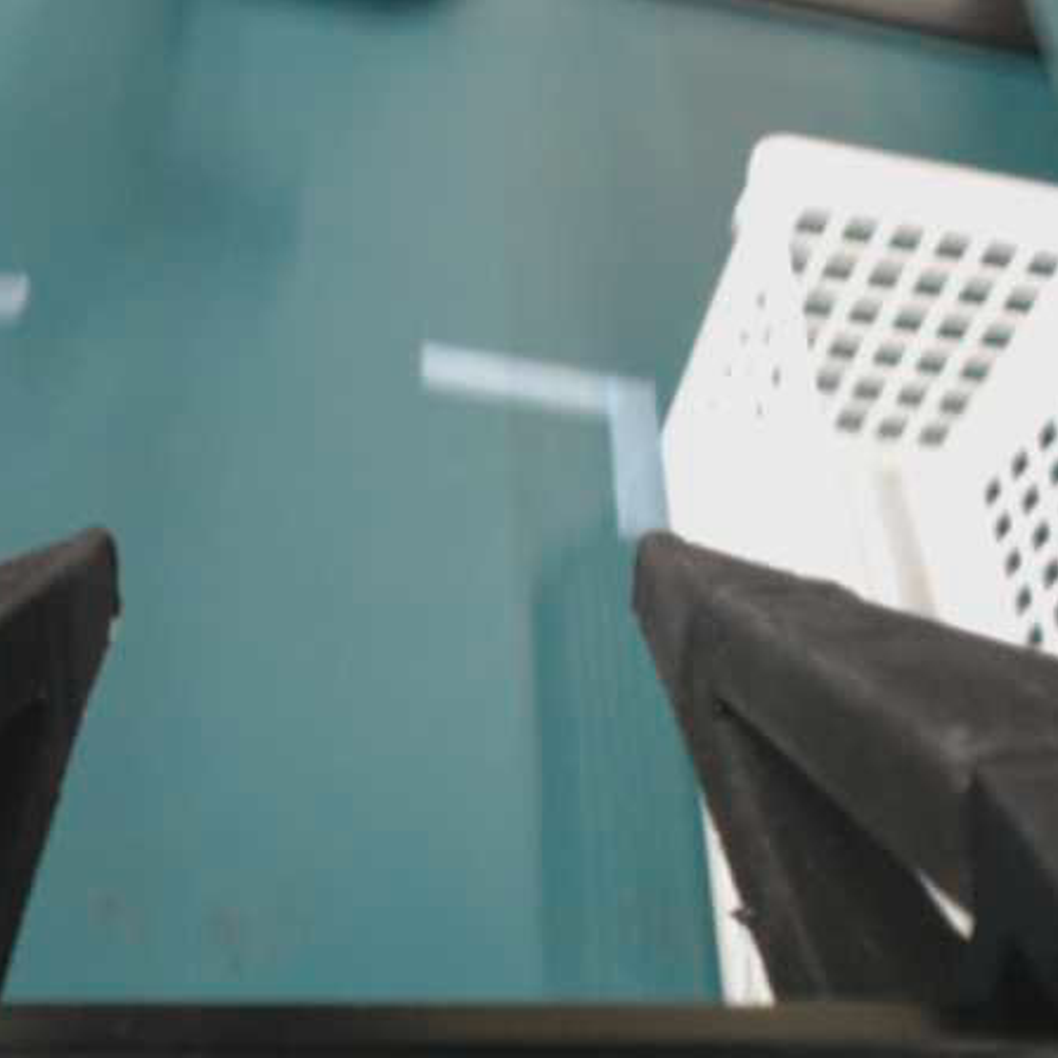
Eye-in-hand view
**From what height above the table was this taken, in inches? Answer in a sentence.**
The camera is at 15.0 in.

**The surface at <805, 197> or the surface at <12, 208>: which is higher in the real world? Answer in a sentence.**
The surface at <805, 197> is higher.

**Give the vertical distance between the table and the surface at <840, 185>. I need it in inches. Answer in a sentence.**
It's 4.5 in up.

